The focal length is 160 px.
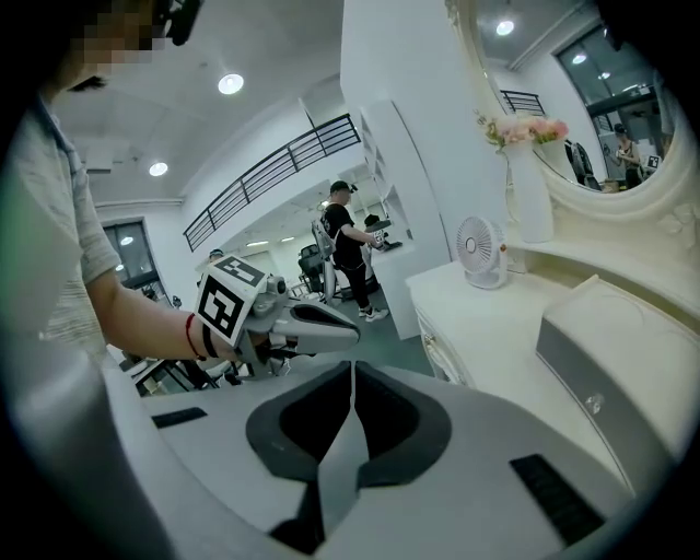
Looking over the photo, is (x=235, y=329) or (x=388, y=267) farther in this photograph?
(x=388, y=267)

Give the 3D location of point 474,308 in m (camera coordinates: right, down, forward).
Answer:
(0.273, 0.062, 0.324)

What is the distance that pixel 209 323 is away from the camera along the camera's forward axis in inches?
5.62

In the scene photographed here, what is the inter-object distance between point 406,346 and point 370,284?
1.627 meters

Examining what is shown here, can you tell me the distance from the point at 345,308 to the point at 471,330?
2.524m

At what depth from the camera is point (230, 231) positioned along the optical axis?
371.3 cm

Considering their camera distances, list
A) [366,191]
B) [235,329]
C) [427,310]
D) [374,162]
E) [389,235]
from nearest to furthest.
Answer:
[235,329] → [427,310] → [374,162] → [389,235] → [366,191]

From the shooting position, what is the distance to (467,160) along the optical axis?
0.511 meters

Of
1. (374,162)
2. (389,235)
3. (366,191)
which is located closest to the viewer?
(374,162)

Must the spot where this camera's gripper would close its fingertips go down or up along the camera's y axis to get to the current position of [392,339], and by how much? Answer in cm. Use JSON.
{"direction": "down", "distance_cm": 53.9}

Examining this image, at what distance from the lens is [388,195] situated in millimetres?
1441

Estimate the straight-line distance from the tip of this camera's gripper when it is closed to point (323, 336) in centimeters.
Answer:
7.3

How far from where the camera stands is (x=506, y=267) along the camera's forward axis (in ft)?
1.001

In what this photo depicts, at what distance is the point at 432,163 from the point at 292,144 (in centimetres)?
371.2

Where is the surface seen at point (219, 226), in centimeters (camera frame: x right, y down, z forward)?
(-374.0, -152.0, 373.3)

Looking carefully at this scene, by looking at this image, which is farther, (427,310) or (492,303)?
(427,310)

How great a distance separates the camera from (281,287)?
0.677 feet

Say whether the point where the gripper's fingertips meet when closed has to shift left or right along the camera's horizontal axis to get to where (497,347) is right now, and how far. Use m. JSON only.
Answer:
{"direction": "right", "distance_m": 0.243}

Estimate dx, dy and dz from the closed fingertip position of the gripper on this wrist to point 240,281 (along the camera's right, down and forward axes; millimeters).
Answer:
(-110, -53, 44)

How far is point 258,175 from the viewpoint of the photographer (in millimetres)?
3281

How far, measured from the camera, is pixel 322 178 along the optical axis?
121.09 inches

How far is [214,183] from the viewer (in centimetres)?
341.8

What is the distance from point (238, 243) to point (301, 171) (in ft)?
9.236

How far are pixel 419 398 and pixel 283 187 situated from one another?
13.600ft

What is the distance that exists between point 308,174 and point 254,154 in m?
1.727

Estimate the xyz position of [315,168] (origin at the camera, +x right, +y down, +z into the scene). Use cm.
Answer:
(-80.0, -236.6, 303.3)
